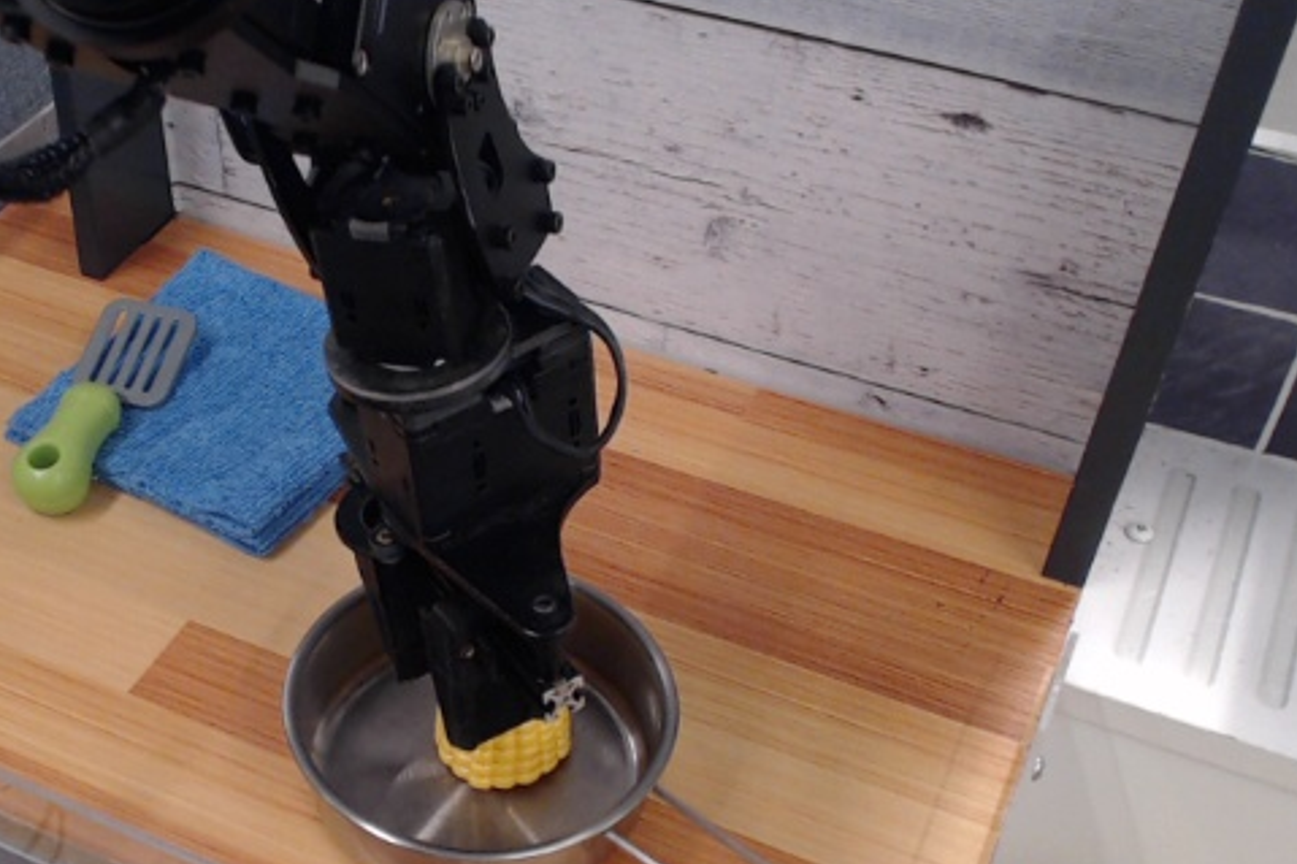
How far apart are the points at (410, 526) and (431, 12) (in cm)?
11.7
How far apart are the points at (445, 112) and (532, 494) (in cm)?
10.0
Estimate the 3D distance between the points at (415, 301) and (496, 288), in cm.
1.7
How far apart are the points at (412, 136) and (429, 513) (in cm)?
9.1
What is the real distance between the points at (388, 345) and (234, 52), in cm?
9.4
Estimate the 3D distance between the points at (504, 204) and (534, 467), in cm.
6.4
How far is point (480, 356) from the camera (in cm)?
33.4
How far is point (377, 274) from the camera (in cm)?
32.2
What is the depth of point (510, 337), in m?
0.341
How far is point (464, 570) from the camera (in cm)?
35.4
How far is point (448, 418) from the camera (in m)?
0.342
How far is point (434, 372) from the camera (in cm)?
33.1
